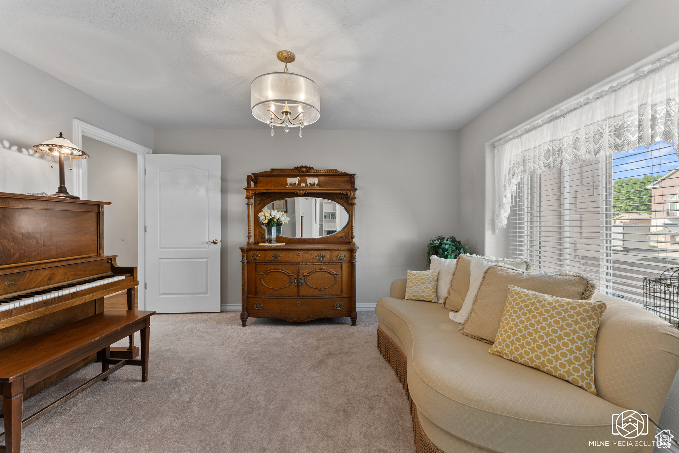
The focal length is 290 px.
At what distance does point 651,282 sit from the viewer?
147cm

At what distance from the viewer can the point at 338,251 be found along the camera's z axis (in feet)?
10.8

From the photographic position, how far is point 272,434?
1.58 metres

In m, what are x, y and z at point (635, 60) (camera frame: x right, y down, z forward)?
(1.66, -0.93, 1.61)

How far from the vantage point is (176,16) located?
5.68ft

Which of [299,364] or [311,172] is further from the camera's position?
[311,172]

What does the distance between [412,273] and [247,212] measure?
220 centimetres

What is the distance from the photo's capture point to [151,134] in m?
3.76

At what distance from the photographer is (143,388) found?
6.58 ft

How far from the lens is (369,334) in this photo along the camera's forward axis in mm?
3041

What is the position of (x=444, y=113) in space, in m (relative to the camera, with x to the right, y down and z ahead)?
(1.20, -1.29, 3.29)

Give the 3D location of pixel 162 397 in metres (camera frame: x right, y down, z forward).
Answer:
(-1.17, 1.13, 1.90)

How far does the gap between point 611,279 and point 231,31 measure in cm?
301

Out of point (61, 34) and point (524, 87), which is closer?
point (61, 34)

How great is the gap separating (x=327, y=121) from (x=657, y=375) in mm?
3352

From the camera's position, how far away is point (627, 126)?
5.50 feet

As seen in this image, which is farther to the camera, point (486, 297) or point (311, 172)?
point (311, 172)

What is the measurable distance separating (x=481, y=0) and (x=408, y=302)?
214 centimetres

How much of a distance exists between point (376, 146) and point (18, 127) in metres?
3.40

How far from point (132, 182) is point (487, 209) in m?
5.59

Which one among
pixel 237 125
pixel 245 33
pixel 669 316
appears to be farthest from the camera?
pixel 237 125

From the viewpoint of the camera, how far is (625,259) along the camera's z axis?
1836 mm

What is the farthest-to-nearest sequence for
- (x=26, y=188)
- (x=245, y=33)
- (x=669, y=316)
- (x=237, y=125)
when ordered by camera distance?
(x=237, y=125) > (x=26, y=188) > (x=245, y=33) > (x=669, y=316)
